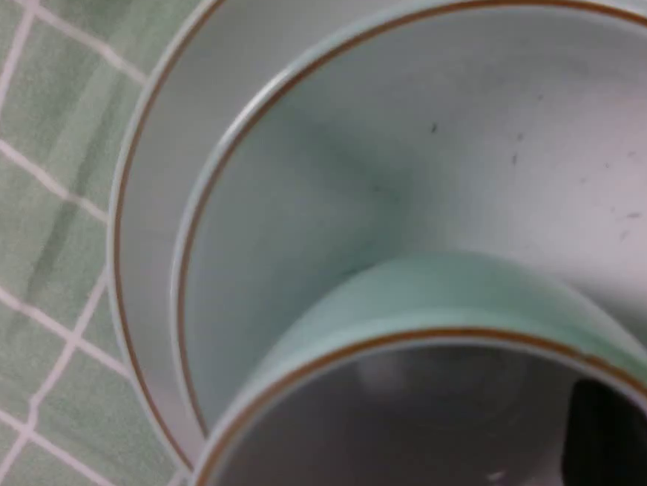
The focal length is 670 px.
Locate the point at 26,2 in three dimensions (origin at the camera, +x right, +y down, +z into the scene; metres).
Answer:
(-0.074, -0.060, 0.179)

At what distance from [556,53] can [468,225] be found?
0.042 metres

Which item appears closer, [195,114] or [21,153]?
[195,114]

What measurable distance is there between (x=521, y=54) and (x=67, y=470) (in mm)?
178

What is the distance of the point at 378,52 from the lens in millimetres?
145

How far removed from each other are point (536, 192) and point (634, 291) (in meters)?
0.032

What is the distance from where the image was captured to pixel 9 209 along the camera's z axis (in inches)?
7.70

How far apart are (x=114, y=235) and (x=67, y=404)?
6.9cm

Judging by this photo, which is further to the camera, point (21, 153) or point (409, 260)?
point (21, 153)

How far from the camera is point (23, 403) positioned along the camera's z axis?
0.211m

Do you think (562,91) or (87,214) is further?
(87,214)

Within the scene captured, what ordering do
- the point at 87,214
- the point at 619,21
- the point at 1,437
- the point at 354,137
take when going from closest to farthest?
the point at 619,21 → the point at 354,137 → the point at 87,214 → the point at 1,437

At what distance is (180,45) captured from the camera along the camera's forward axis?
6.01 inches

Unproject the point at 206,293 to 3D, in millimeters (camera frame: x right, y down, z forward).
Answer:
(-28, 12, 168)

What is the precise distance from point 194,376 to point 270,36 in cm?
8.5

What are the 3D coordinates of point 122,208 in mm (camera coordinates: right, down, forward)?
(-47, -8, 164)

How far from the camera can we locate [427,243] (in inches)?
6.27

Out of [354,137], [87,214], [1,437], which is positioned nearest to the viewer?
[354,137]

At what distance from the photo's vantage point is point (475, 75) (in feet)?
0.472

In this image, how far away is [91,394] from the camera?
0.670 ft

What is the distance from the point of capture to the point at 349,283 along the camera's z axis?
0.536 feet

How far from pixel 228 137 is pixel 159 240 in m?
0.031

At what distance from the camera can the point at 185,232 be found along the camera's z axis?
0.541ft
